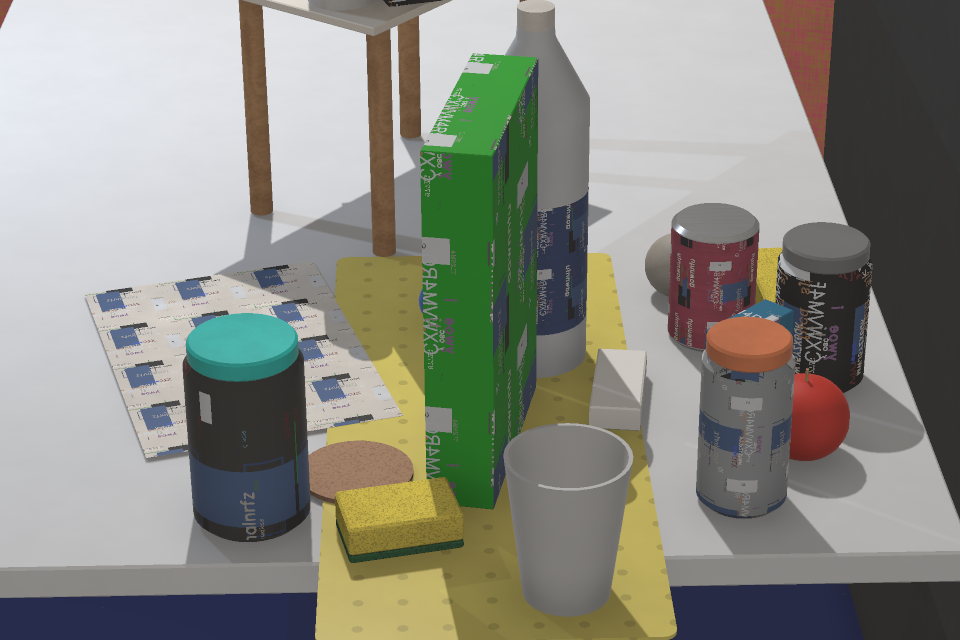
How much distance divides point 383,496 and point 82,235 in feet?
1.963

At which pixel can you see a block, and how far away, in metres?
(618, 389), 1.870 metres

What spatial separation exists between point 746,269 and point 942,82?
787 millimetres

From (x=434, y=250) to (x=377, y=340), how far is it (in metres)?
0.344

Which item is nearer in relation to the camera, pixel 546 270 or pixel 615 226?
pixel 546 270

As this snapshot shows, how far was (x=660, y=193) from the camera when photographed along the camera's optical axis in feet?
7.415

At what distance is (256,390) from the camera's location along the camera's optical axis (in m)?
1.653

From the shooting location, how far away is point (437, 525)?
1.690m

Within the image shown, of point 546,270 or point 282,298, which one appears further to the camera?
point 282,298

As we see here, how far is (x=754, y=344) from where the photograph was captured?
1.690 meters

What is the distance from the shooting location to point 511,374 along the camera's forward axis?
1780 mm

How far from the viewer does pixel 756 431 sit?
170.1cm

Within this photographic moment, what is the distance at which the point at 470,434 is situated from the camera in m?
1.723

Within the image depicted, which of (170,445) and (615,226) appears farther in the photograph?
(615,226)

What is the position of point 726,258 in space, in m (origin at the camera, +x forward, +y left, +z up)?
(1.928, -0.205, 0.051)

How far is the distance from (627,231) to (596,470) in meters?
0.576

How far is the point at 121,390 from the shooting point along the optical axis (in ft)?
6.282

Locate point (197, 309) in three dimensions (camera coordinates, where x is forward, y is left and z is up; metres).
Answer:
(2.042, 0.249, 0.009)
